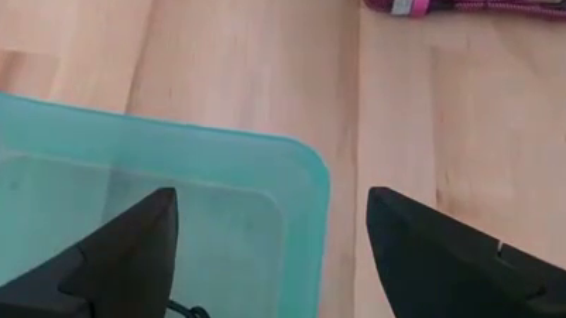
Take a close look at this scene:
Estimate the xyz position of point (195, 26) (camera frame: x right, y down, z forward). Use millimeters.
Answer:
(-57, -86, 287)

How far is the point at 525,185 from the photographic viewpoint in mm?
287

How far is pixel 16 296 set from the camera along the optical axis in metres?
0.057

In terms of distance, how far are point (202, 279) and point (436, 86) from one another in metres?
0.187

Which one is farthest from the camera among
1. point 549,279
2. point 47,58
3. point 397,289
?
point 47,58

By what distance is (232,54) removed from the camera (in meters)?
0.285

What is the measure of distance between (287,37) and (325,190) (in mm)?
132

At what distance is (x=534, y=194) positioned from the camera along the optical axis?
286 mm

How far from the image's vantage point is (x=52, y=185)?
241 mm

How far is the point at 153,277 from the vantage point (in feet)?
0.270

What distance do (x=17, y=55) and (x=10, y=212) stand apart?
0.322ft

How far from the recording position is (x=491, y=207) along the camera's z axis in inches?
11.00

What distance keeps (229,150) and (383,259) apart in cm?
12.5

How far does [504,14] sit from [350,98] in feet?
0.440

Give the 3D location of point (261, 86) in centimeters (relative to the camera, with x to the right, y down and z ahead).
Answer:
(-1.4, -4.5, 28.1)

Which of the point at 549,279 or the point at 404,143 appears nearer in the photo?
the point at 549,279

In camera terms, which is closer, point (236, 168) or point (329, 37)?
point (236, 168)

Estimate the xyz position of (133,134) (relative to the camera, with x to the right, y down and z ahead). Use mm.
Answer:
(-71, -11, 210)

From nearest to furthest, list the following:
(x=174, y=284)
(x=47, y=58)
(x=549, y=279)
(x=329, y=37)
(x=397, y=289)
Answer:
1. (x=549, y=279)
2. (x=397, y=289)
3. (x=174, y=284)
4. (x=47, y=58)
5. (x=329, y=37)

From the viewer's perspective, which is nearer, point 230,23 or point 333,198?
point 333,198

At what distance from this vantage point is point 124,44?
275 mm

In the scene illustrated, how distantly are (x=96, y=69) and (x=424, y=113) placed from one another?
0.669 feet

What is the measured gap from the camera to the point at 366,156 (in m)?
0.277
